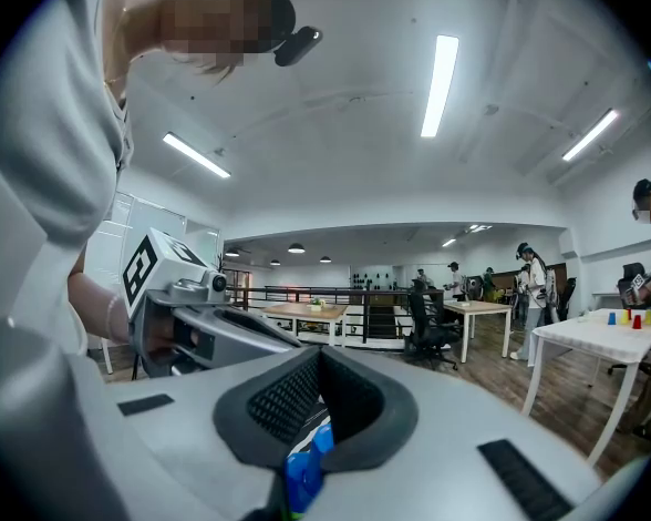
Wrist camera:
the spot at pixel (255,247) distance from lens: 480 cm
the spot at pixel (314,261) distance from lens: 459 cm
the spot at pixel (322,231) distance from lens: 294 cm
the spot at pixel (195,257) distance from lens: 16 cm
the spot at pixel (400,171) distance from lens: 248 cm
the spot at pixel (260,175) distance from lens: 284 cm
